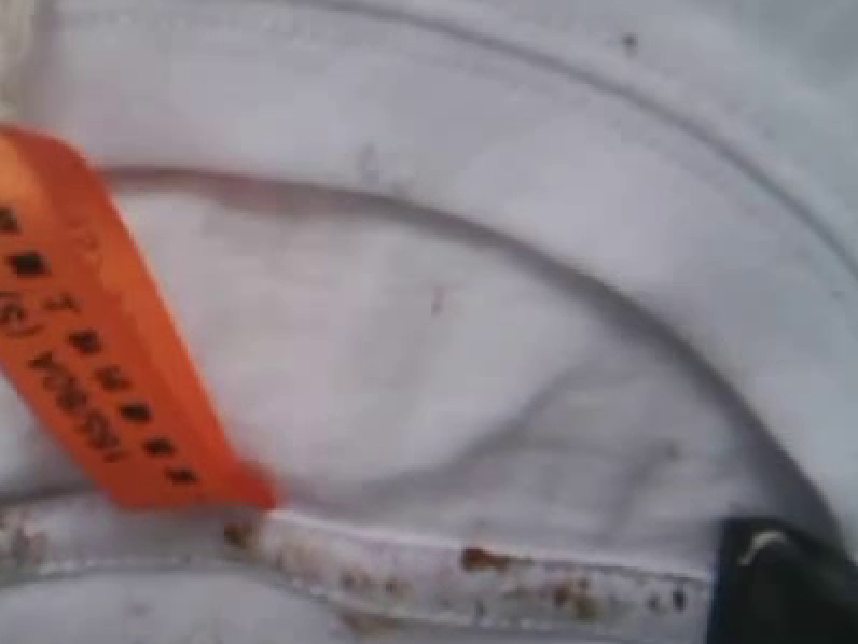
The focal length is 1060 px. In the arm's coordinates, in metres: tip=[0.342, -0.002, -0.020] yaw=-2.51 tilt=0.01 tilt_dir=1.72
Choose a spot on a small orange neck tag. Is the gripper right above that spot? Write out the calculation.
Small orange neck tag: pixel (78, 347)
Where the gripper would land: (304, 595)
Gap right in the picture ≈ -0.022 m
Gap up in the picture ≈ 0.033 m
Picture right, in the arm's axes = (cos(yaw), sin(yaw)) = (cos(-2.51), sin(-2.51)) = (-0.807, -0.590)
Picture up, in the arm's axes = (-sin(yaw), cos(yaw)) = (0.590, -0.807)
Move = gap right × picture right + gap up × picture up = -0.022 × (-0.807, -0.590) + 0.033 × (0.590, -0.807) = (0.037, -0.014) m
New position = tip + move = (0.342, -0.002) + (0.037, -0.014) = (0.379, -0.016) m
Length of the move = √(0.037² + (-0.014)²) = 0.040 m
Lined up (within 0.02 m)? 0.040 ≥ 0.02, so no
